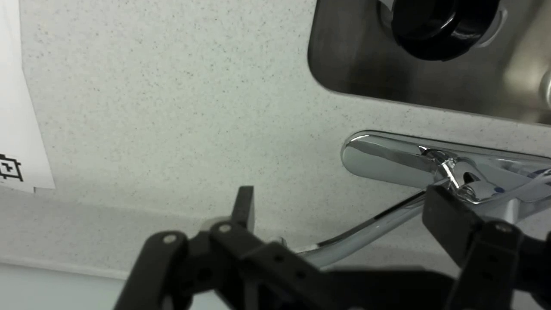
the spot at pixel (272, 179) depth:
400mm
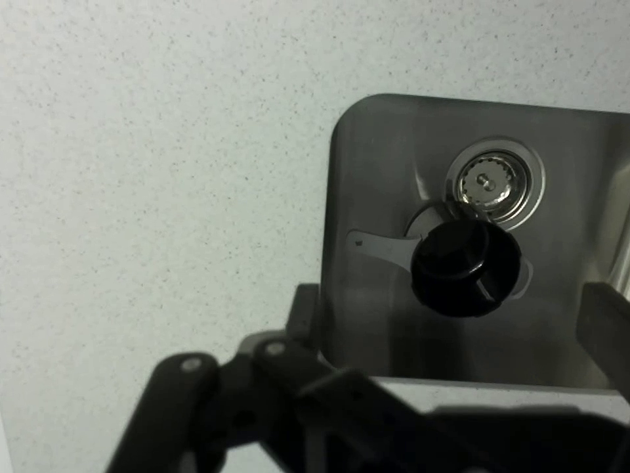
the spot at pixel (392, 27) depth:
345mm
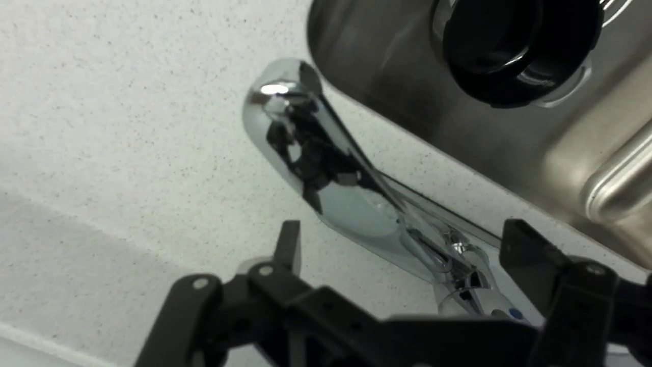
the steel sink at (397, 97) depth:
391mm
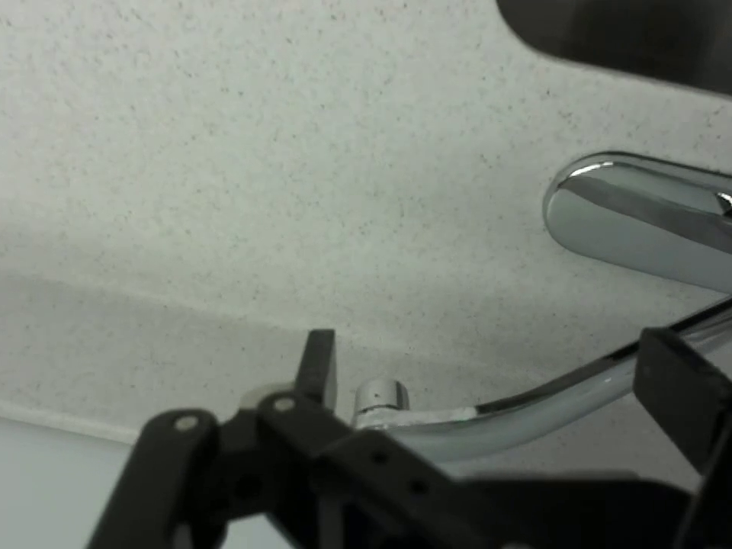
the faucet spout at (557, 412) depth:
212mm
